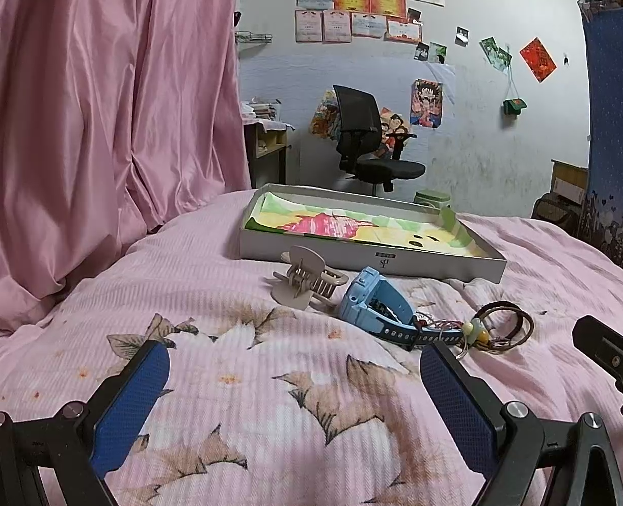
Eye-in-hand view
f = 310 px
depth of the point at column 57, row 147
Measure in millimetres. 340 mm from the camera.
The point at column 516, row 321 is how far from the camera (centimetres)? It's 25.3 cm away.
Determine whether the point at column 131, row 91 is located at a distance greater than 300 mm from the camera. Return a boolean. true
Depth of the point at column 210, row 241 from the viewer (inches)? Looks like 14.9 in.
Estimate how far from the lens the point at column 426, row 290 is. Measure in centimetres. Close to 33.1 cm.
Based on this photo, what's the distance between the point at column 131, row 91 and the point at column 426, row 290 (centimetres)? About 70.6 cm.
